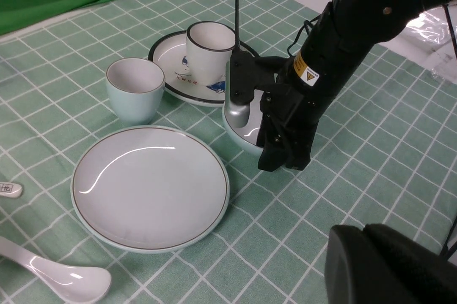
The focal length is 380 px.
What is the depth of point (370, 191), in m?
0.514
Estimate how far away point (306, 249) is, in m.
0.440
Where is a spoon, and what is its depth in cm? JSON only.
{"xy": [80, 284], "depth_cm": 36.7}
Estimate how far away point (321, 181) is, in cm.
51.2
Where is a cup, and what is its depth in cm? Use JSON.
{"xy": [210, 41], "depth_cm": 57.0}
